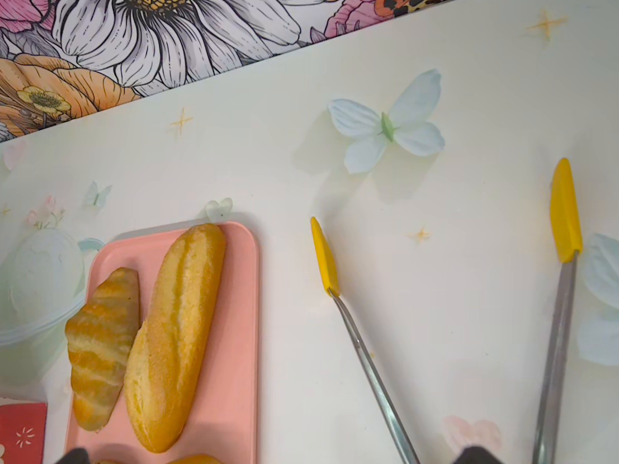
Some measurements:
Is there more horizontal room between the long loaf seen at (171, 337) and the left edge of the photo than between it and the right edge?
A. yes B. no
B
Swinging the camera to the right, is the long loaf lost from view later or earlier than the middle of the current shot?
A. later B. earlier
B
